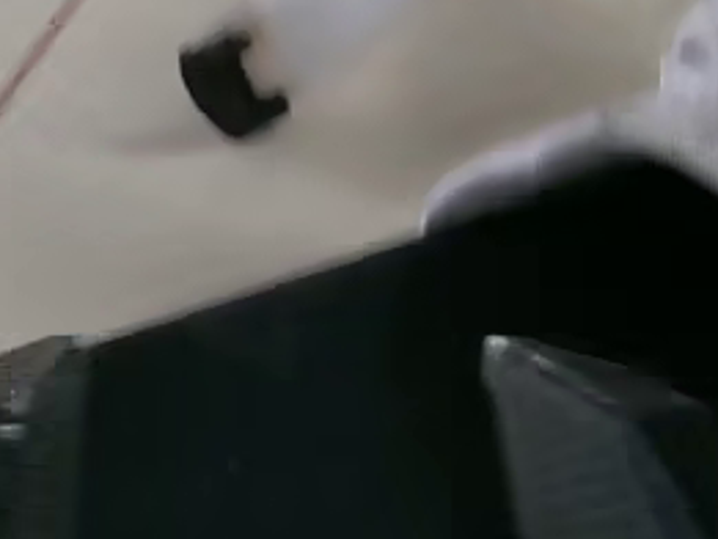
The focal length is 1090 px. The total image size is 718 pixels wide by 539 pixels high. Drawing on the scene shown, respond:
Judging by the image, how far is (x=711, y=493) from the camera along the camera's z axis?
2.84 inches

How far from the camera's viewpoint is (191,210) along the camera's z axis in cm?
20.4

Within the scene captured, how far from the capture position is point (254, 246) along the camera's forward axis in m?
0.20

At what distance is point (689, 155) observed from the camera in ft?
0.48

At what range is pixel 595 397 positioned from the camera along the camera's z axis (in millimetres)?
84
